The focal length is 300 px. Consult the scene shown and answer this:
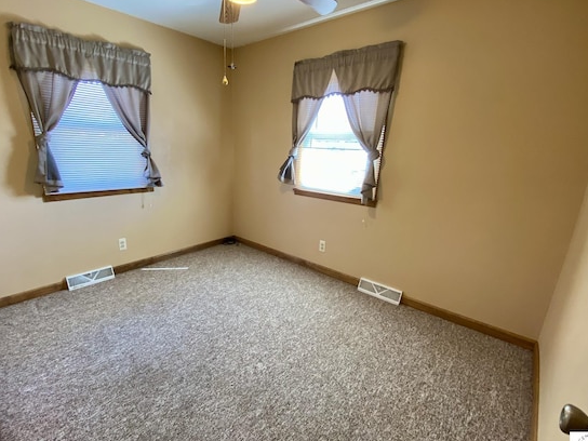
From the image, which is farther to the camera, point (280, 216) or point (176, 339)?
point (280, 216)

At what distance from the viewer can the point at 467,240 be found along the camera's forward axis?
239 centimetres

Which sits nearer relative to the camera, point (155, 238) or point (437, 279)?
point (437, 279)

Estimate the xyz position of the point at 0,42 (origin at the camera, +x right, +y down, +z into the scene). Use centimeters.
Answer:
(-215, -130, 208)

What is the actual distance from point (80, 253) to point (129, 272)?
0.50 meters

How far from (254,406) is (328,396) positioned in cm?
42

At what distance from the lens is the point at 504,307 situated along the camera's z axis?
7.59 feet

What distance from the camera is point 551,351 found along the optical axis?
1.76 m

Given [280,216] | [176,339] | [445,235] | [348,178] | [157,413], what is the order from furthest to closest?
1. [280,216]
2. [348,178]
3. [445,235]
4. [176,339]
5. [157,413]

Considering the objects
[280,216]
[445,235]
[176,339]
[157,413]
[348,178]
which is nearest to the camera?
[157,413]

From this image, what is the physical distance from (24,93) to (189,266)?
6.82ft

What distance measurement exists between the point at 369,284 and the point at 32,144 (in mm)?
3159

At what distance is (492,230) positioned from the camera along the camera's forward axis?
227 cm

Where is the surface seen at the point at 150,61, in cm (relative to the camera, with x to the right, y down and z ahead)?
(-143, -158, 292)

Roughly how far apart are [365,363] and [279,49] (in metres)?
3.07

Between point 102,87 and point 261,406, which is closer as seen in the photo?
point 261,406

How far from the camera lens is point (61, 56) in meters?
2.31

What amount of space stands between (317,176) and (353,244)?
2.67 feet

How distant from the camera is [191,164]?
3512 millimetres

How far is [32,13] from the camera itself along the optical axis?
2.19 meters

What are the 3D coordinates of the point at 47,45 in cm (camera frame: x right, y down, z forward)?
(-192, -136, 224)

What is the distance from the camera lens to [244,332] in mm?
2233

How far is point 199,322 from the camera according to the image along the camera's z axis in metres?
2.32
